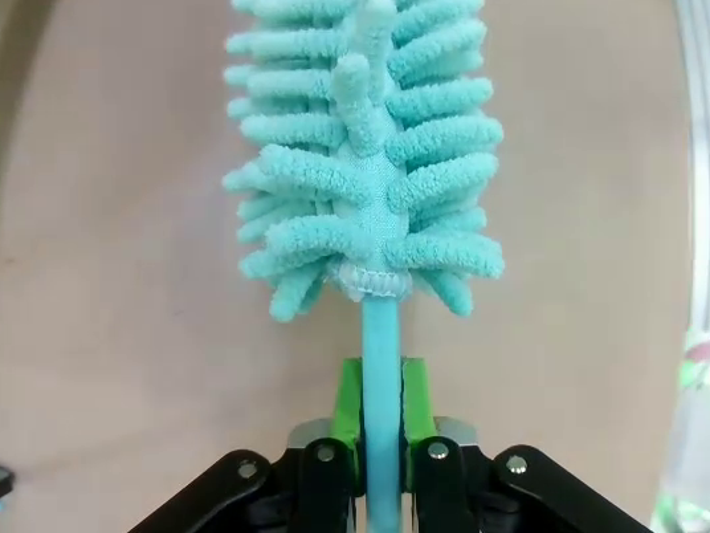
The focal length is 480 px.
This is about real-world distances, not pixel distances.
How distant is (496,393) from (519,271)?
7.1cm

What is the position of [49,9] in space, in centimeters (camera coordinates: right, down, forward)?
(-21.1, -17.4, 24.8)

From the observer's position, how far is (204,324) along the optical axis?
24.8cm

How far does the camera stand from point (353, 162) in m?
0.11

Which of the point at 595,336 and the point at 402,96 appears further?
the point at 595,336

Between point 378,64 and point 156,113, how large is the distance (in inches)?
7.53

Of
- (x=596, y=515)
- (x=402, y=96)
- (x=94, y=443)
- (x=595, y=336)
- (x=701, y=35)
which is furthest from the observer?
(x=701, y=35)

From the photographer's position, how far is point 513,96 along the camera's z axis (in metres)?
0.27

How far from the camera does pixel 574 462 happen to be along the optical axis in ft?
0.85

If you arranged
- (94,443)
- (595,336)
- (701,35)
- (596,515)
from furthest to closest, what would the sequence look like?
(701,35) > (595,336) > (94,443) > (596,515)

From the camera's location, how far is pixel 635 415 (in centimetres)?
26.5

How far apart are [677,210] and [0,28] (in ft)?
1.61

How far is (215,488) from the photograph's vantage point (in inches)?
3.63

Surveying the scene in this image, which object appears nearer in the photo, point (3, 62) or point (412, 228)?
point (412, 228)

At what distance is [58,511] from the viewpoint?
0.766ft

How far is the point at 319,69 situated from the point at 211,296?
0.540 ft

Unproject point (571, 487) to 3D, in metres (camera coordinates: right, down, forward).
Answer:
(0.045, 0.046, 0.086)

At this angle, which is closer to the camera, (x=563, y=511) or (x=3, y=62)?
(x=563, y=511)

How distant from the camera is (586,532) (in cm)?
7.3

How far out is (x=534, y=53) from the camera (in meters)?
0.27

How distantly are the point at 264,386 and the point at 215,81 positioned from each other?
0.565ft

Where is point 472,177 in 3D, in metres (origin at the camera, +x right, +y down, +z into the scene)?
(0.028, -0.021, 0.112)

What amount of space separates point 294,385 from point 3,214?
20.8 centimetres
